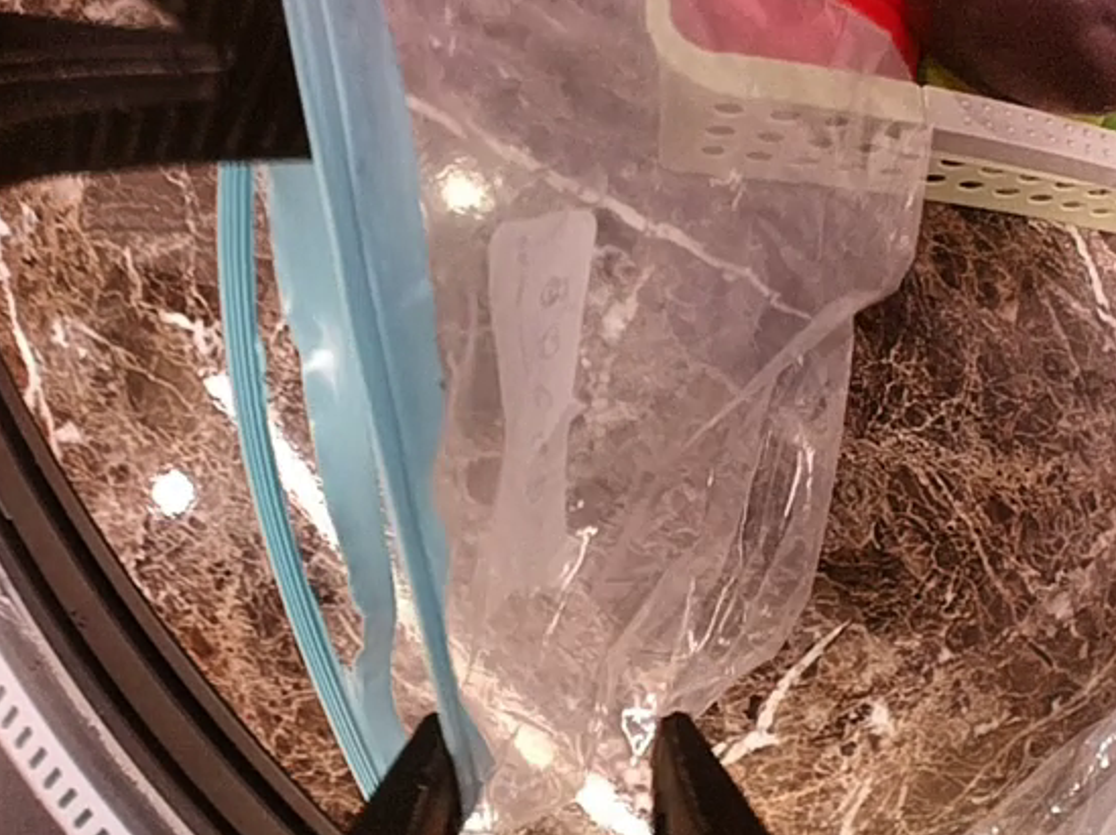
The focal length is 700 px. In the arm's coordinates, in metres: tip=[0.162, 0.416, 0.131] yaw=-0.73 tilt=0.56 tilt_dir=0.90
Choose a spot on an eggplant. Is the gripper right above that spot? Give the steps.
Eggplant: at (1043, 3)
Spot straight below the gripper: (572, 605)
Offset right in the picture ≈ 0.098 m
Offset up in the picture ≈ 0.129 m
Picture right, in the arm's axes = (cos(yaw), sin(yaw)) = (cos(-0.73), sin(-0.73)) = (0.745, -0.667)
Picture up, in the arm's axes = (-sin(yaw), cos(yaw)) = (0.667, 0.745)
Move = offset right * picture right + offset up * picture up = 0.098 * (0.745, -0.667) + 0.129 * (0.667, 0.745) = (0.159, 0.031) m
Target = tip + move = (0.162, 0.416) + (0.159, 0.031) = (0.321, 0.447) m
Length of the move = sqrt(0.159^2 + 0.031^2) = 0.162 m
Lined up (within 0.02 m)? 0.162 >= 0.02, so no
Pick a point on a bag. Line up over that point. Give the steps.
Bag: at (572, 324)
Spot straight below the gripper: (572, 605)
Offset right in the picture ≈ 0.001 m
Offset up in the picture ≈ 0.084 m
Picture right, in the arm's axes = (cos(yaw), sin(yaw)) = (cos(-0.73), sin(-0.73)) = (0.745, -0.667)
Picture up, in the arm's axes = (-sin(yaw), cos(yaw)) = (0.667, 0.745)
Move = offset right * picture right + offset up * picture up = 0.001 * (0.745, -0.667) + 0.084 * (0.667, 0.745) = (0.057, 0.062) m
Target = tip + move = (0.162, 0.416) + (0.057, 0.062) = (0.219, 0.478) m
Length of the move = sqrt(0.057^2 + 0.062^2) = 0.084 m
Lined up to begin with (within 0.02 m)? 0.084 >= 0.02, so no
